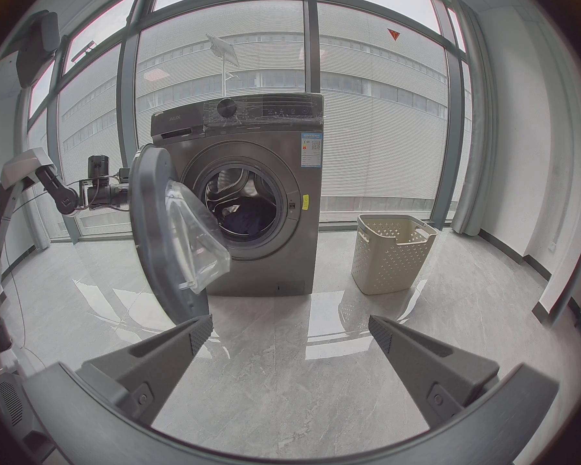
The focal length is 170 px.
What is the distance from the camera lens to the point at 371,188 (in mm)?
1382

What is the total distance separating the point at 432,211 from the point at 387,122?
1.139 meters

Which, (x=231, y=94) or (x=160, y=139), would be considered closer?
(x=160, y=139)

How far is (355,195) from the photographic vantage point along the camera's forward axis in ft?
4.578

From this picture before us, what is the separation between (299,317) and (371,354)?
1.113 ft

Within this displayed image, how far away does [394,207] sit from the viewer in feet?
4.908

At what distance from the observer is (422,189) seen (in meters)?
1.426

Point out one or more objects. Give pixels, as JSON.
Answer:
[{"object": "small red triangle sign", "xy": [394, 35]}, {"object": "window glass", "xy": [376, 83]}]

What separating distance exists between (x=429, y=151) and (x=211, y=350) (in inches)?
85.70

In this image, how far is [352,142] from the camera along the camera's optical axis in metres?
1.174

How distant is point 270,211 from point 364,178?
3.468 ft

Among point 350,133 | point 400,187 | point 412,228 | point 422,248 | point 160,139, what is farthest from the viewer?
point 400,187

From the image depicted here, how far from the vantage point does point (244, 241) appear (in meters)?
0.656

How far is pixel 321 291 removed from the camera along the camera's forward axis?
2.733 feet

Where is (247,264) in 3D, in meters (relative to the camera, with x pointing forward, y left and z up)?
(0.689, 0.180, -0.135)

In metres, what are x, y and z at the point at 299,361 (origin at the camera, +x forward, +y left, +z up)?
(0.514, -0.033, -0.466)

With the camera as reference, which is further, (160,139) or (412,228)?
(412,228)

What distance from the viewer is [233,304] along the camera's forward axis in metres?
0.746
